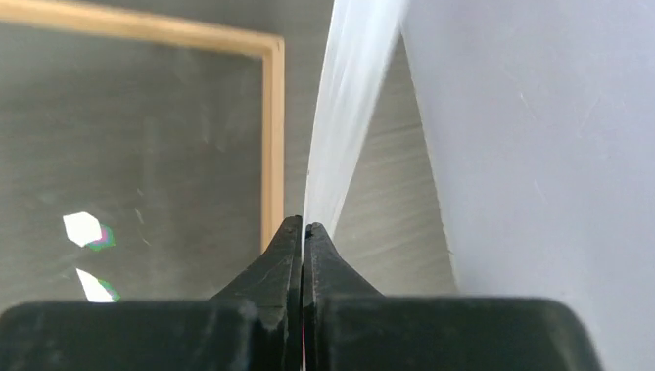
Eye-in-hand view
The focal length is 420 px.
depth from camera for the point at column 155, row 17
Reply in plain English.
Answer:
The point at column 155, row 17 appears at a camera distance of 43.5 centimetres.
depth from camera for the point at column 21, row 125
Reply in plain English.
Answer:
The point at column 21, row 125 appears at a camera distance of 37.9 centimetres.
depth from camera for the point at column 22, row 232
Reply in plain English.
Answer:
The point at column 22, row 232 appears at a camera distance of 37.7 centimetres.
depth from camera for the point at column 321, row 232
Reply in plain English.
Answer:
The point at column 321, row 232 appears at a camera distance of 13.2 centimetres.
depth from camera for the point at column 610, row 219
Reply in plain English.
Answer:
The point at column 610, row 219 appears at a camera distance of 42.2 centimetres.
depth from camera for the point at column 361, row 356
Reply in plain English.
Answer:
The point at column 361, row 356 appears at a camera distance of 3.2 centimetres.
